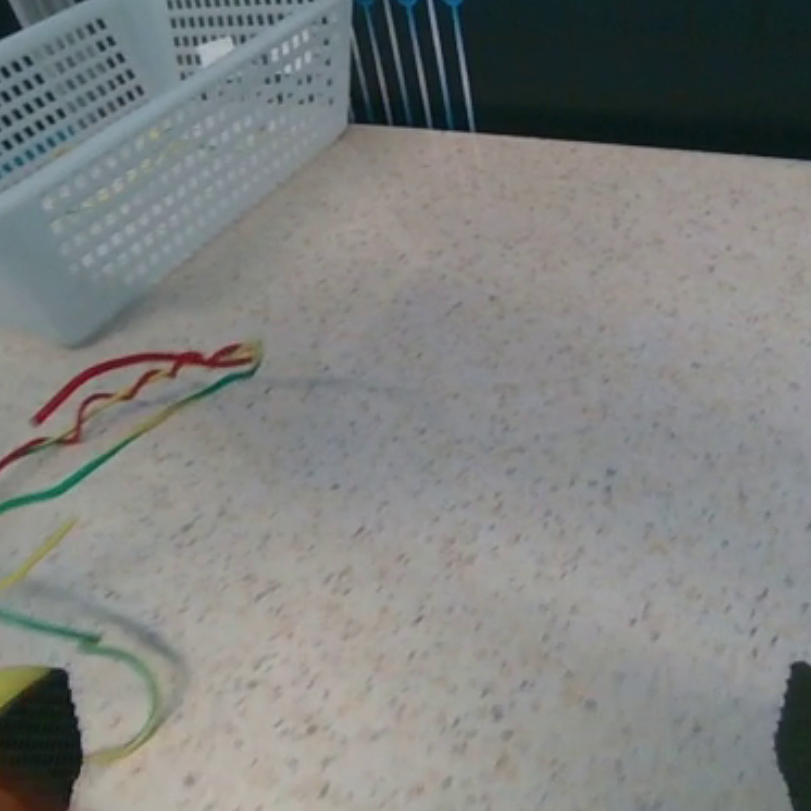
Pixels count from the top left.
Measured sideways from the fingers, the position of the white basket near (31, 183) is 17.8 cm left.
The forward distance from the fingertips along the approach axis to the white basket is 32.1 cm.
